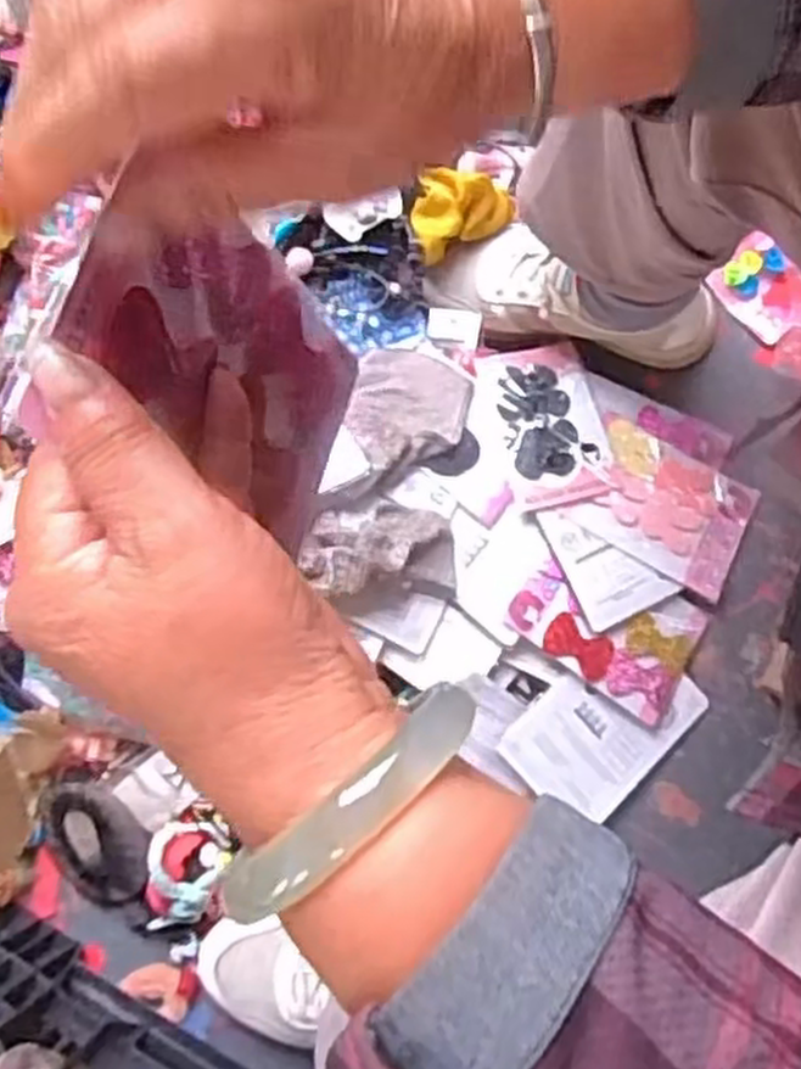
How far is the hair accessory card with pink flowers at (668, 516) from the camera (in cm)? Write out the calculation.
Opposite edges: (603, 419), (753, 512)
Actual size: about 13.6 cm
Size in the image = sqrt((753 - 603)^2 + (512 - 419)^2) = 176 px
Focal length: about 960 px
Depth = focal length * actual size / size in the image = 960 * 13.6 / 176 = 74.2 cm
